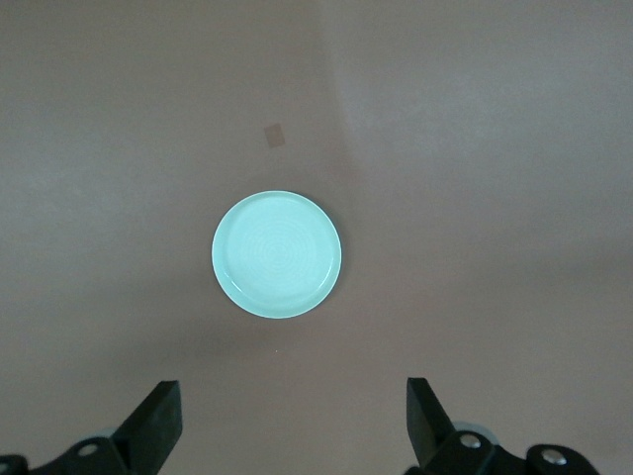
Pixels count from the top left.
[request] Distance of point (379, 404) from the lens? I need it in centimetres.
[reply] It's roughly 59.1 cm from the lens.
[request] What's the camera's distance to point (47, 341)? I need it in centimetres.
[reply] Looks like 58.1 cm.
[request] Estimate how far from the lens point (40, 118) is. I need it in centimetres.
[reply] Its depth is about 53.7 cm.
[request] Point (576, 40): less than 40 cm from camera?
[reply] nope
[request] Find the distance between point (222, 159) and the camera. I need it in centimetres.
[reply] Point (222, 159) sits about 54.4 cm away.
